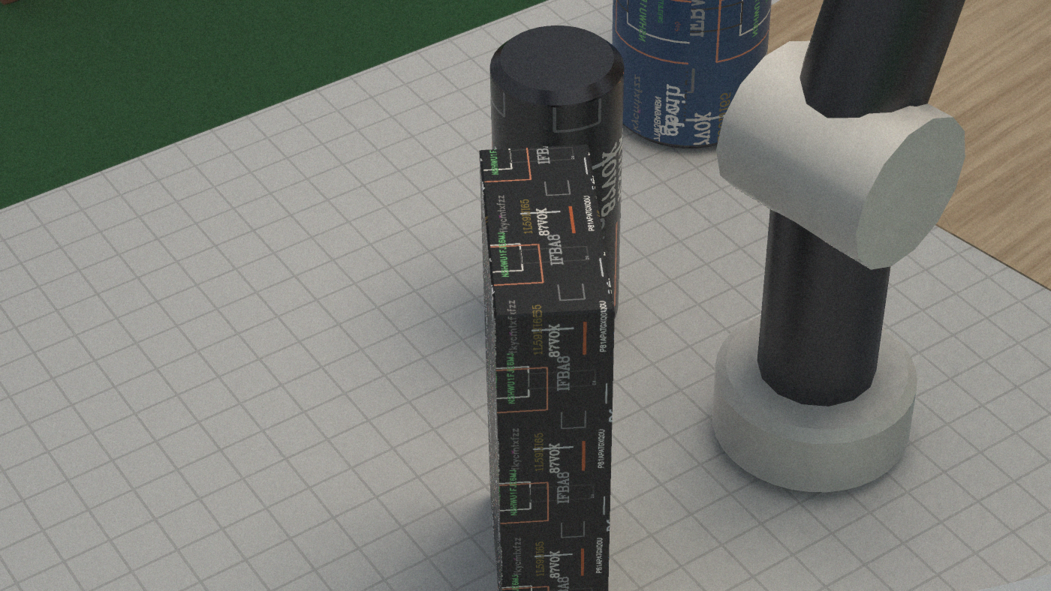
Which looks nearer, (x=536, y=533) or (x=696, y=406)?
(x=536, y=533)

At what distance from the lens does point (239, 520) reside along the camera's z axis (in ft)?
2.681

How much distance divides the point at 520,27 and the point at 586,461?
0.428 metres

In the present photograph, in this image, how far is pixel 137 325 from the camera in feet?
2.966

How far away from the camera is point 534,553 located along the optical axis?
2.365 feet

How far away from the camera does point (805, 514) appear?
81.6 cm

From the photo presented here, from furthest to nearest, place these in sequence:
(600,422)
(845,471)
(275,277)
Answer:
(275,277)
(845,471)
(600,422)

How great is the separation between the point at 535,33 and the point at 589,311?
0.214 m

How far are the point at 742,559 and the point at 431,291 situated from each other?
20.1 centimetres

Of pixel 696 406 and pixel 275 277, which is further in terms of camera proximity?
pixel 275 277

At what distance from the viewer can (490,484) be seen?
812mm

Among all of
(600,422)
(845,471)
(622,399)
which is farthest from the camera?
(622,399)

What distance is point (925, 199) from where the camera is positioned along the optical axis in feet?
2.462

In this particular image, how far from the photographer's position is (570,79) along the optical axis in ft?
2.651

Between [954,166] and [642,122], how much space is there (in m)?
0.256

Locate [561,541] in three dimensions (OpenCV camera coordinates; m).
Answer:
(0.013, 0.085, 0.718)

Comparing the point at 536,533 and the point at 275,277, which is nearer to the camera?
the point at 536,533

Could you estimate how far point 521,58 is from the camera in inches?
32.26

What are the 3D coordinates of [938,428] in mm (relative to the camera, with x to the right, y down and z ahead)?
(169, 54, 851)

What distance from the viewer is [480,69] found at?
1046 mm

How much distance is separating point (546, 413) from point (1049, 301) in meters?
0.324

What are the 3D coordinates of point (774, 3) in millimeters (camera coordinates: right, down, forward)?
(130, -153, 1088)

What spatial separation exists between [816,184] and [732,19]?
0.228 metres
